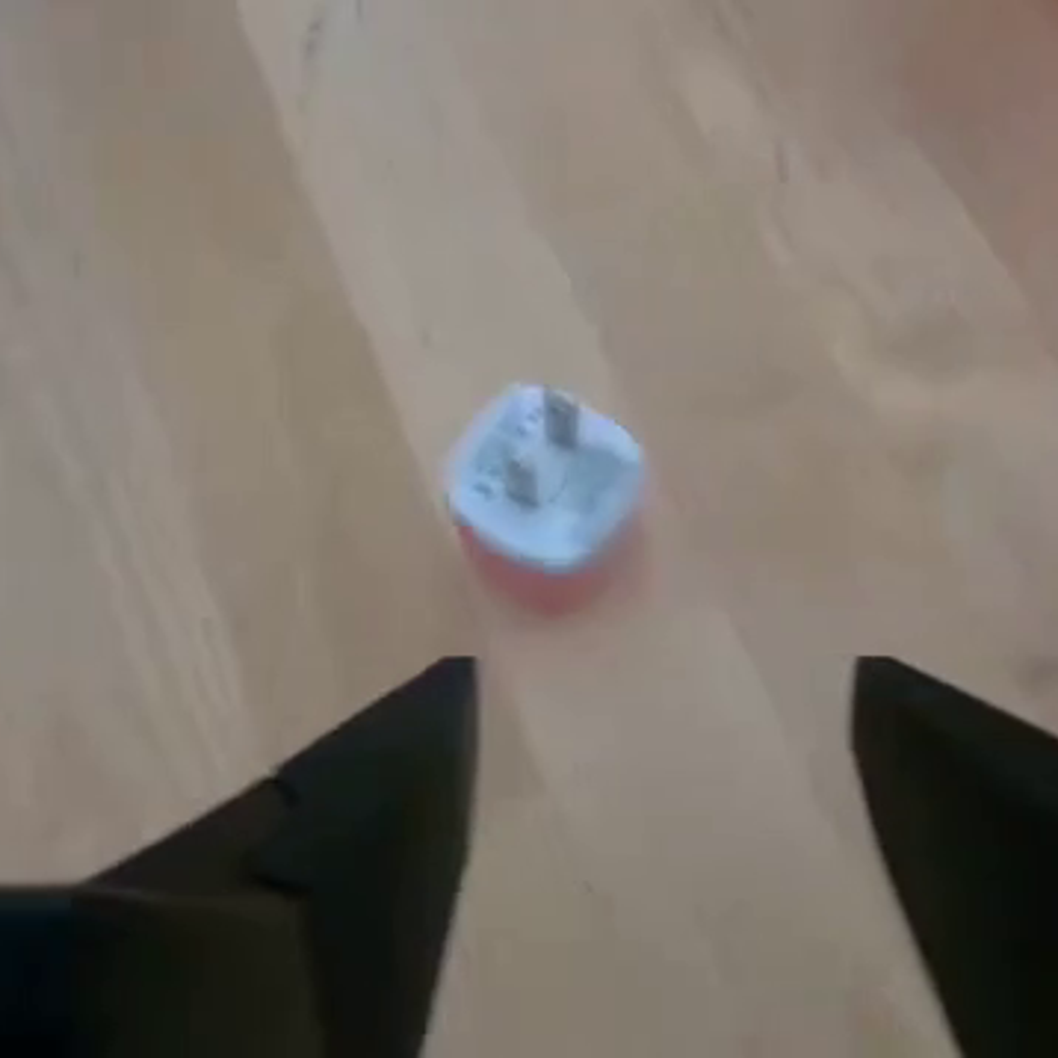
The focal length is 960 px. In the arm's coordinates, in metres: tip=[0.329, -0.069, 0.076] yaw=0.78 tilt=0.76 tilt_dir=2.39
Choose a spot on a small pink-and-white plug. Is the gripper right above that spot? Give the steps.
Small pink-and-white plug: pixel (545, 480)
Going straight down, the gripper lands at: (645, 787)
Error right in the picture ≈ -0.017 m
Error up in the picture ≈ 0.046 m
Picture right, in the arm's axes = (cos(yaw), sin(yaw)) = (cos(0.78), sin(0.78)) = (0.711, 0.703)
Picture up, in the arm's axes = (-sin(yaw), cos(yaw)) = (-0.703, 0.711)
Move = error right · picture right + error up · picture up = -0.017 · (0.711, 0.703) + 0.046 · (-0.703, 0.711) = (-0.044, 0.021) m
Goal = tip + move = (0.329, -0.069) + (-0.044, 0.021) = (0.285, -0.048) m
Length of the move = √((-0.044)² + 0.021²) = 0.049 m
Lined up (within 0.02 m)? 0.049 ≥ 0.02, so no
